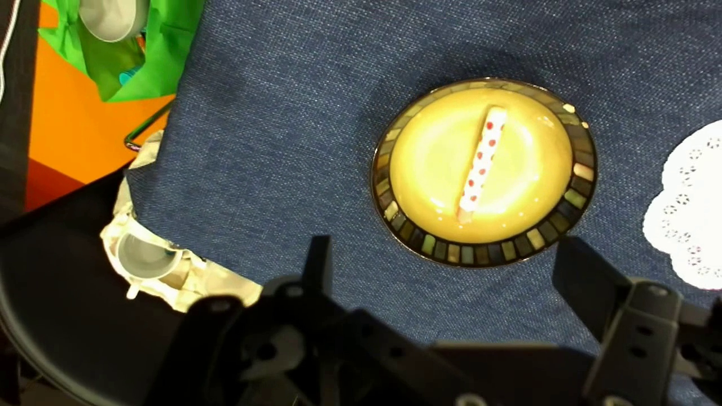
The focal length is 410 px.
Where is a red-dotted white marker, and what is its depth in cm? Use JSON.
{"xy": [494, 120], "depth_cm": 37.8}
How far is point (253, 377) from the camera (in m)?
0.112
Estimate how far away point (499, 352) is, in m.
0.095
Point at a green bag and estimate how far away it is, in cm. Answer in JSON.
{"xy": [101, 60], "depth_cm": 88.0}
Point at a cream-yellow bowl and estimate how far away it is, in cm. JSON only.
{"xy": [540, 182], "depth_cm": 40.3}
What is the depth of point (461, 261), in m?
0.423
